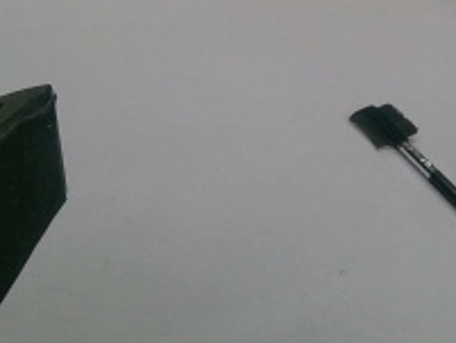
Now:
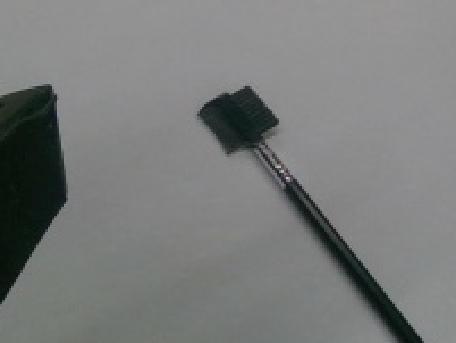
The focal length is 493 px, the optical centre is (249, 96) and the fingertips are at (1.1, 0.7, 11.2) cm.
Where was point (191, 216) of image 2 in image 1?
[354, 187]
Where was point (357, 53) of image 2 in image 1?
out of view
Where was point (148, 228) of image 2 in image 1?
[319, 190]
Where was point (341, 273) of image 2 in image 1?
out of view
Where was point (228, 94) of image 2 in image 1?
[374, 106]
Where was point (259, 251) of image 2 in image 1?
[416, 218]
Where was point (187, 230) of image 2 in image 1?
[352, 196]
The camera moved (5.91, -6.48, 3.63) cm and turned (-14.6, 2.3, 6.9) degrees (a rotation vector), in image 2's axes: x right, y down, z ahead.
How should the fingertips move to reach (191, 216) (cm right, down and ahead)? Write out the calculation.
Match in image 1: (354, 187)
Lens distortion: small
With the camera's turn undone = (354, 187) rotated by (14.6, -2.3, -6.9) degrees = (335, 49)
Disparity in y = 49 − 216 = -167 px
Pixels from centre = 49 − 96 = -47 px
Depth = (focal length × move down − pixels from centre × move ahead) ÷ disparity = (493 × (-6.48) − (-47) × 3.63) ÷ (-167) = (-3194.64 − (-170.61)) ÷ (-167) = -3024.03 ÷ (-167) = 18.1 cm
Right of the camera = (x − centre x) × depth ÷ focal length = (191 − 249) × 18.1 ÷ 493 = -2.1 cm
Down from the camera = (y − centre y) × depth ÷ focal length = (216 − 96) × 18.1 ÷ 493 = 4.4 cm
Offset = (right, down, depth) − fingertips = (-2.1, 4.4, 18.1) − (1.1, 0.7, 11.2) = (-3.2, 3.7, 6.9) cm
Between the fingers? no
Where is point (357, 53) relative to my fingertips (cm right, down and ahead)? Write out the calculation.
Match in image 1: out of view, so can't triangulate
Depth by eye ≈ 23.8 cm
Right of the camera = (x − centre x) × depth ÷ focal length = (357 − 249) × 23.8 ÷ 493 = 5.2 cm
Down from the camera = (y − centre y) × depth ÷ focal length = (53 − 96) × 23.8 ÷ 493 = -2.1 cm
Offset = (right, down, depth) − fingertips = (5.2, -2.1, 23.8) − (1.1, 0.7, 11.2) = (4.1, -2.8, 12.6) cm
Between the fingers? no
